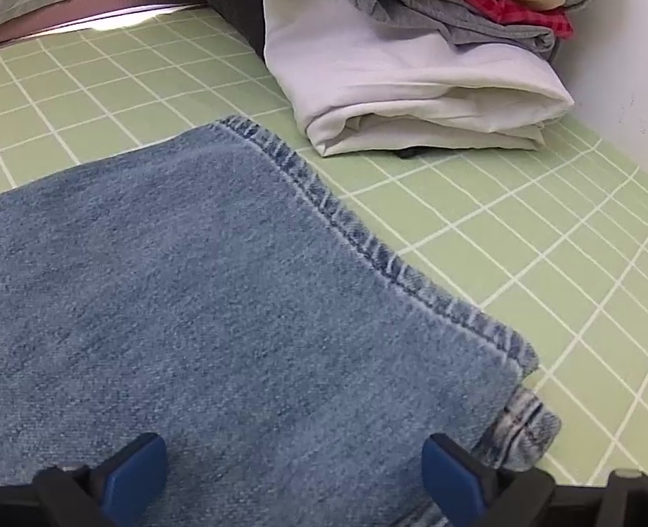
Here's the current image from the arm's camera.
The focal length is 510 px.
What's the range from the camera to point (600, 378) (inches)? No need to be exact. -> About 9 in.
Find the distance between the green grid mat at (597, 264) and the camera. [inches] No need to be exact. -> 12 in from the camera.
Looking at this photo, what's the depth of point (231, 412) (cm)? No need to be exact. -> I'd say 16 cm.
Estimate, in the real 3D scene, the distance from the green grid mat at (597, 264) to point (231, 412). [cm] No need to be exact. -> It's about 25 cm.
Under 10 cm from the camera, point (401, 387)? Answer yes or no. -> no
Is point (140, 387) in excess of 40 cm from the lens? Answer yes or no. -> no
